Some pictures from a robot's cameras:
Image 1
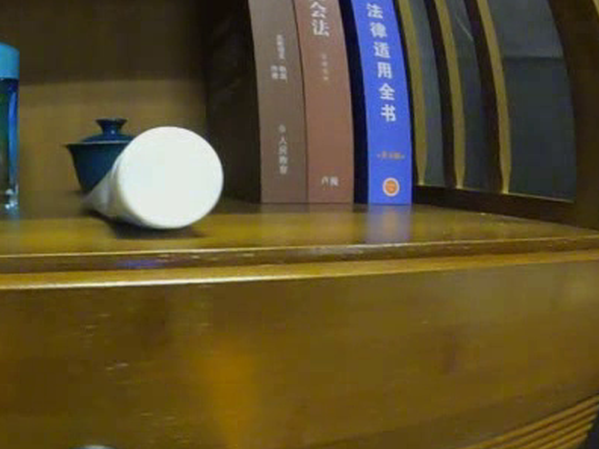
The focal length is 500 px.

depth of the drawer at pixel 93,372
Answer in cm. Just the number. 11.6
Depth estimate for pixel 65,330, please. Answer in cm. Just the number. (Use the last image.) 11.2
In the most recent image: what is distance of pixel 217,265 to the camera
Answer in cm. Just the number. 13.5
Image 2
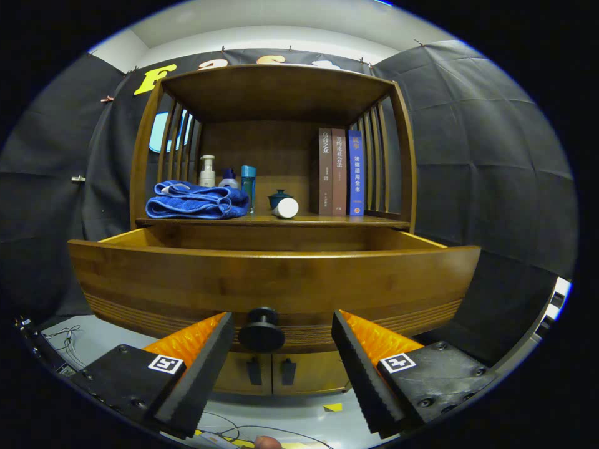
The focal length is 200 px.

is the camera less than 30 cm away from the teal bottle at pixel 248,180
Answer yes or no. no
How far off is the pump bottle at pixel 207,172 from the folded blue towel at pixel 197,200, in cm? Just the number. 23.3
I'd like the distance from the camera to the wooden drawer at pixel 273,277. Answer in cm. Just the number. 16.0
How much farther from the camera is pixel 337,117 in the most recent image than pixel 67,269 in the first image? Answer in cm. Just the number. 47.3
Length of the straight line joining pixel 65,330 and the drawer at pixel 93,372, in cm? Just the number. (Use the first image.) 1.6
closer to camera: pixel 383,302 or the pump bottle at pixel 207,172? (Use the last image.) pixel 383,302
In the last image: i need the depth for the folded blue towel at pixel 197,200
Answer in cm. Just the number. 33.0
